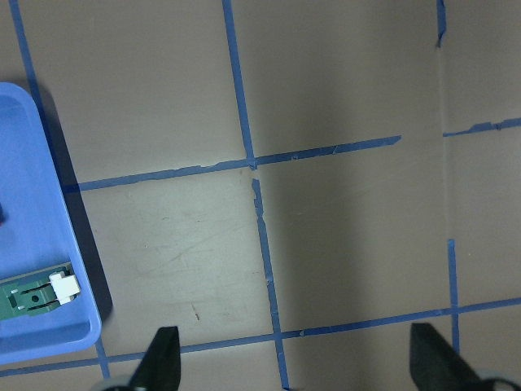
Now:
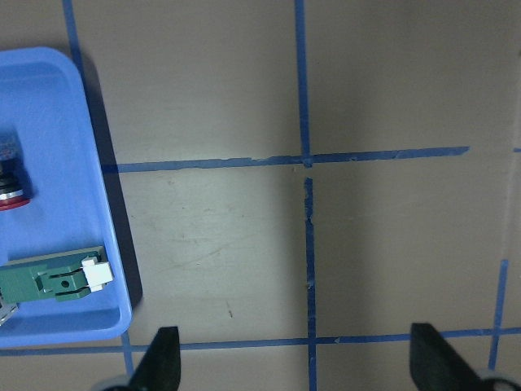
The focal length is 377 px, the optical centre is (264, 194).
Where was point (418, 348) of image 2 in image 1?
on the gripper
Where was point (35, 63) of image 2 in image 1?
out of view
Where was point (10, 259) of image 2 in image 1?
out of view
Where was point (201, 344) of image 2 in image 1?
hidden
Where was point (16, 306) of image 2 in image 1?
out of view
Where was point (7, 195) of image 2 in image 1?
out of view
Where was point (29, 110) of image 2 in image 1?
out of view
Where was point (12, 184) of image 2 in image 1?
out of view
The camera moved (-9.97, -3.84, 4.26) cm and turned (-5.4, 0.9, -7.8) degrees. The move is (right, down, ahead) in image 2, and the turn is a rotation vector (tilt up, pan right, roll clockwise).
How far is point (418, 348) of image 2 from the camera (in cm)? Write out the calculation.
In image 1: it moves with the camera, so can't triangulate
Depth by eye ≈ 13.7 cm
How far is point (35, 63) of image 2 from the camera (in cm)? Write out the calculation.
In image 1: out of view, so can't triangulate
Depth by eye ≈ 38.3 cm
